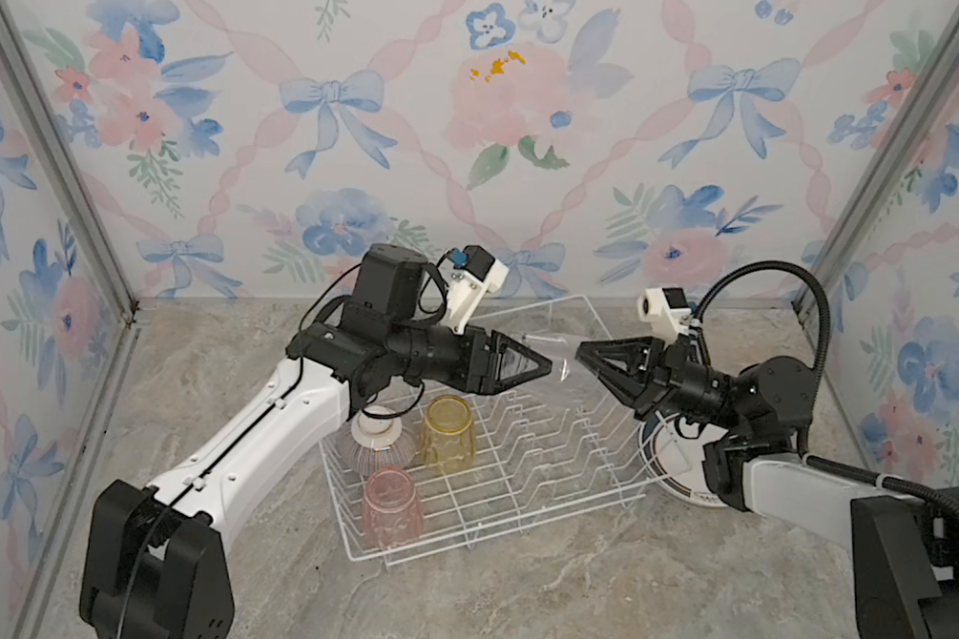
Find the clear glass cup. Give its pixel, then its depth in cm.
(630, 568), 92.5 cm
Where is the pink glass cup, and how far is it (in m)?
(392, 514), 0.871 m
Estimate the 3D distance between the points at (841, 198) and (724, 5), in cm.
39.0
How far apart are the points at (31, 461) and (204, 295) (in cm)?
40.4
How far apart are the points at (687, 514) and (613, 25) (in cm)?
65.5
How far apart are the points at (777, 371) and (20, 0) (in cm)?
97.5
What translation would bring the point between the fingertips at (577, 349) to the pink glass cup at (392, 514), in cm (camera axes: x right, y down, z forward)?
-20.5, 19.8, 9.7
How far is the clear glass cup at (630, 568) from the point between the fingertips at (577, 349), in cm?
33.3
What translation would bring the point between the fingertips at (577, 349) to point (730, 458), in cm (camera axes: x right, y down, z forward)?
14.5, 11.3, -4.9
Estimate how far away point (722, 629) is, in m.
0.885
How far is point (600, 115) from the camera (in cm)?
100.0
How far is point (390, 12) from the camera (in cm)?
90.5
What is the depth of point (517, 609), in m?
0.897
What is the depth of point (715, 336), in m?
1.191
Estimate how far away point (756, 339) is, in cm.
118.2
